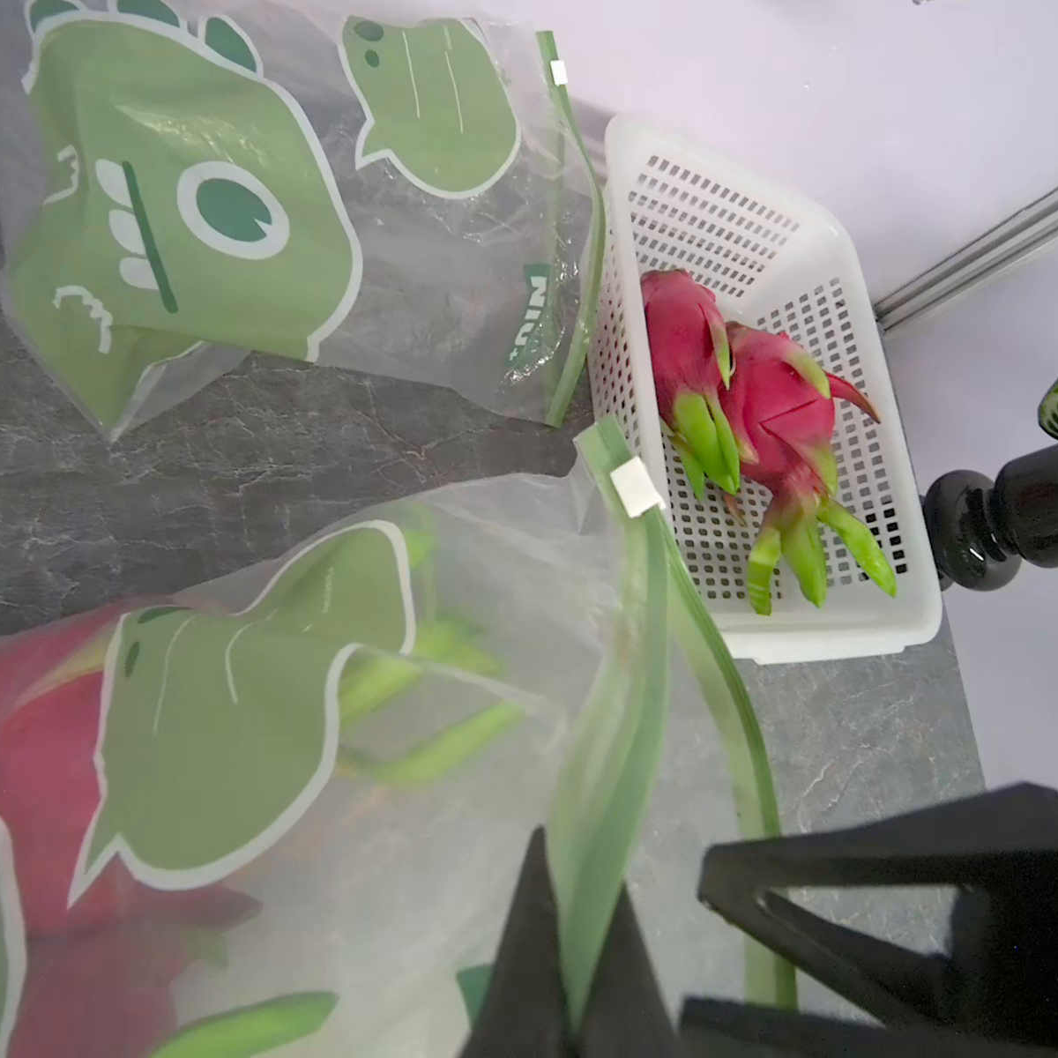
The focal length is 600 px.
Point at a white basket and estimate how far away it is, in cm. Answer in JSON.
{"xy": [696, 214], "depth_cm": 48.4}
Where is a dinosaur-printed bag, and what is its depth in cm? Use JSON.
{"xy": [309, 185], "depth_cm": 28.2}
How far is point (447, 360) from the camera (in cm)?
35.4
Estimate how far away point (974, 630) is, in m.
0.63
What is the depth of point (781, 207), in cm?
49.8
